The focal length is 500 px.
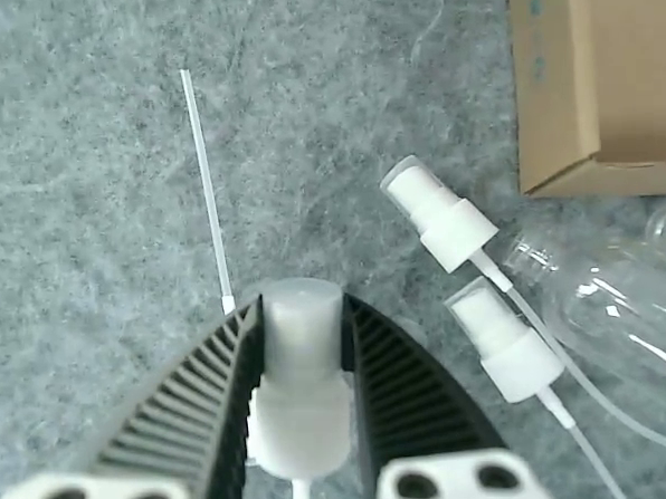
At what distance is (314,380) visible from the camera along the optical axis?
0.421 feet

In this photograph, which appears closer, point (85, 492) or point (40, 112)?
point (85, 492)

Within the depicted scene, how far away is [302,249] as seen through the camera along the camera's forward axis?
0.181 metres

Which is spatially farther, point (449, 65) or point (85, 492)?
point (449, 65)

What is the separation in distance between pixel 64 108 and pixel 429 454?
0.182 meters

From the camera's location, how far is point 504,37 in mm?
184

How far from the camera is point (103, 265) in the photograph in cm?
18.5

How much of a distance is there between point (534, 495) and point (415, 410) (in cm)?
2.7

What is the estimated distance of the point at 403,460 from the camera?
3.27 inches

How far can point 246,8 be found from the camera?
0.190m

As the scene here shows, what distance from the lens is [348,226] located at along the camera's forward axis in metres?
0.181

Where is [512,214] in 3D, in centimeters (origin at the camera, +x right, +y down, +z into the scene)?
(6.3, -1.2, 17.7)

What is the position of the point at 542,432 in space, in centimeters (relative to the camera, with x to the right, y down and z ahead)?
(7.1, 6.2, 17.0)

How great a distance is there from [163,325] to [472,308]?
0.108 m

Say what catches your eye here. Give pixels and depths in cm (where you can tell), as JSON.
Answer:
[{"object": "thin white tube", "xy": [207, 182], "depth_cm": 18.5}, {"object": "clear bottle", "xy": [617, 306]}]

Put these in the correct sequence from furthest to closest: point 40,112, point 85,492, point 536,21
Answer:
1. point 40,112
2. point 536,21
3. point 85,492

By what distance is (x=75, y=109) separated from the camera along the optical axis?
19.1cm

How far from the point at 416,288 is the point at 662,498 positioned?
0.107 m
